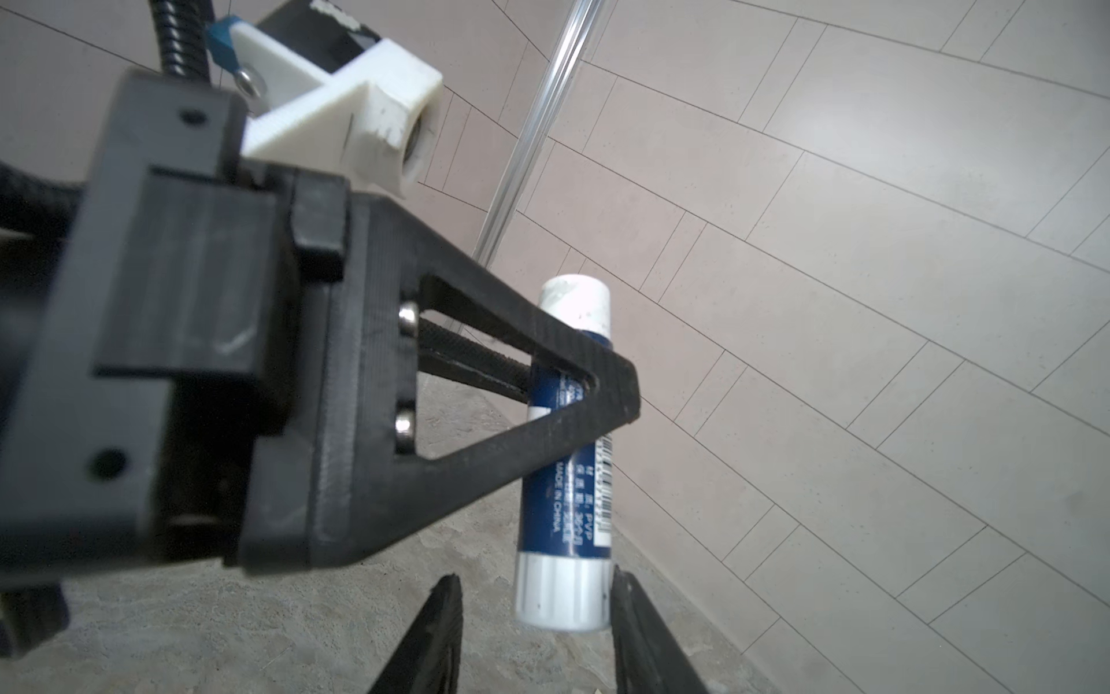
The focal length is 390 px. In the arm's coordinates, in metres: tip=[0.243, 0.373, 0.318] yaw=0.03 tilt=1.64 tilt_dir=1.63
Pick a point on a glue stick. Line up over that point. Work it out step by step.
Glue stick: pixel (567, 499)
Where the gripper would land: (530, 598)
Offset right in the image ~ 0.000 m
Offset up in the image ~ 0.011 m
Image right, in the arm's axes = (cos(yaw), sin(yaw)) = (cos(0.03), sin(0.03)) = (1.000, 0.030)
Image up, in the arm's axes = (-sin(yaw), cos(yaw)) = (-0.030, 1.000)
Move = offset right * image right + offset up * image up = 0.000 * (1.000, 0.030) + 0.011 * (-0.030, 1.000) = (0.000, 0.011) m
New position = tip + move = (0.243, 0.373) + (0.000, 0.011) = (0.243, 0.384) m
Length of the move = sqrt(0.000**2 + 0.011**2) = 0.011 m
Lined up before moving (within 0.02 m)? 0.011 < 0.02, so yes
